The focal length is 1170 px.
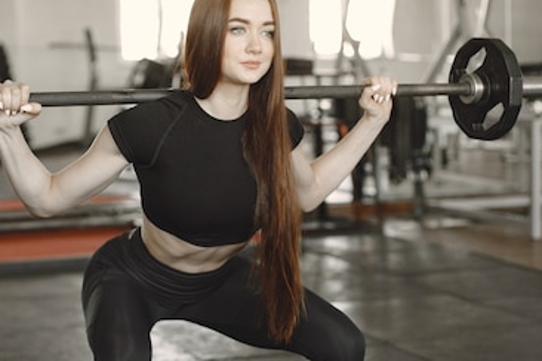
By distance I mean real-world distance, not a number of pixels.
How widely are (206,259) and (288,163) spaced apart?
0.26 m

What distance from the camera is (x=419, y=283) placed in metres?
5.19

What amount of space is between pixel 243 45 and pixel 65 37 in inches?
165

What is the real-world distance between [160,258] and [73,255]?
3381mm

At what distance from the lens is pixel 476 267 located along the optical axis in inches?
219

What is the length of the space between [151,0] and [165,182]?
4307 millimetres

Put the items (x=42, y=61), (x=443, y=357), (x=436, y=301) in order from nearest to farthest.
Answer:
(x=443, y=357) → (x=436, y=301) → (x=42, y=61)

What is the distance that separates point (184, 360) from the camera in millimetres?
3921

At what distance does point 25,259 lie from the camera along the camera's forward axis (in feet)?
18.1

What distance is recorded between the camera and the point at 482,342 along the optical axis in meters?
4.14

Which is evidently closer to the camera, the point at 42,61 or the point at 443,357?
the point at 443,357

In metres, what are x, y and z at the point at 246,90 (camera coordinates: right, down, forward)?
(-0.05, -0.18, 2.36)

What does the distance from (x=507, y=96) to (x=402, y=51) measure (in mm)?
4605

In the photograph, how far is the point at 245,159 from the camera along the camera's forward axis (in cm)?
232

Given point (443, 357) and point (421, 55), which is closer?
point (443, 357)

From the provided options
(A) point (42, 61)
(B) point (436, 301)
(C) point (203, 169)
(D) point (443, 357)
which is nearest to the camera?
(C) point (203, 169)

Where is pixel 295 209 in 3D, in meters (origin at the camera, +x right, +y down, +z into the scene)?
(0.05, 0.06, 2.38)

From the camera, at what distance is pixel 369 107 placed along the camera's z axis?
8.29 feet

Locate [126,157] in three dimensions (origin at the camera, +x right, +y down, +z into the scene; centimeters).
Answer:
(-28, -4, 227)

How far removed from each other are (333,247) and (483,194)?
1.84 meters

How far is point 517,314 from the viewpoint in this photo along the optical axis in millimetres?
4575

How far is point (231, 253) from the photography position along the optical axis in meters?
2.43

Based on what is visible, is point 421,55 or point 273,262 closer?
point 273,262
